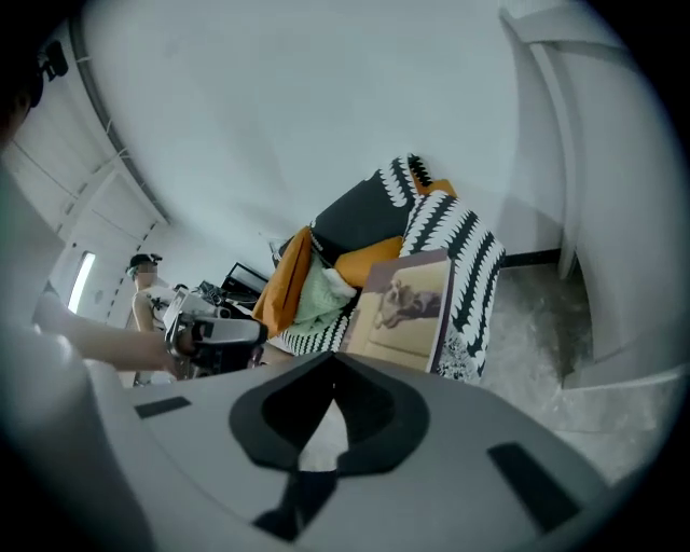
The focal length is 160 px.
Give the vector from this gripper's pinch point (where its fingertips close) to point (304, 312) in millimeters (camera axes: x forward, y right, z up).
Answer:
(537, -126, -90)

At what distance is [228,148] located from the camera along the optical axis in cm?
54.7

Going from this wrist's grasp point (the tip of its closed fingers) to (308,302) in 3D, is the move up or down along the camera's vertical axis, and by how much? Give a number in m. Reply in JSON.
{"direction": "down", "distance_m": 0.048}

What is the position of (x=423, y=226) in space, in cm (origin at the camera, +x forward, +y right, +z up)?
(30.6, 17.7, 10.3)

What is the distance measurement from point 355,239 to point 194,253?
11.040ft

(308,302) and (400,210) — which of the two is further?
(308,302)

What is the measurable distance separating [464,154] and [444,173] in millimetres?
76

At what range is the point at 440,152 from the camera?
32.5 cm

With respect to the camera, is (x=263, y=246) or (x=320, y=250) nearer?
(x=320, y=250)

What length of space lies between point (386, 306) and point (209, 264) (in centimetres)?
348.6

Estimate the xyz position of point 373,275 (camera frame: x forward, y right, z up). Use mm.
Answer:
(304, 68, 2)

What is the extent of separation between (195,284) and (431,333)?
11.870 feet

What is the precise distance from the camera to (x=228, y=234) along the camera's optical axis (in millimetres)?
1678

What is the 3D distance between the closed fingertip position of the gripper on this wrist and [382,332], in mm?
139

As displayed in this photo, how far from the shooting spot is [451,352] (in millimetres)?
192

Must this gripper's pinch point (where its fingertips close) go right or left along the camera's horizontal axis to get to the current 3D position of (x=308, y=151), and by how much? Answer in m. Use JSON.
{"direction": "left", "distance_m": 0.091}

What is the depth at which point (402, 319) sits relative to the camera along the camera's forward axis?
207mm

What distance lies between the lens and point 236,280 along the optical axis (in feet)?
8.87

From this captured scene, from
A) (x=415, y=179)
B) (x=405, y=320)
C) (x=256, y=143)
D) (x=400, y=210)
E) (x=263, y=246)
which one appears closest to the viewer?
(x=405, y=320)

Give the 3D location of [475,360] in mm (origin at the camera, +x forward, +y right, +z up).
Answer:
(210, 236, -143)

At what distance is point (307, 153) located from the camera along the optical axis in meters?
0.49

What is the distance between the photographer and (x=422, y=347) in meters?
0.17

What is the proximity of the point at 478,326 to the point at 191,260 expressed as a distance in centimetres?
377.2

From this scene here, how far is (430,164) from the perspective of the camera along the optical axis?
36.7cm

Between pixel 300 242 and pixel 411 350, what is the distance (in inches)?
27.74

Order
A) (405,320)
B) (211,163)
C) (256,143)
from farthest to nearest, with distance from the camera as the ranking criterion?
(211,163)
(256,143)
(405,320)
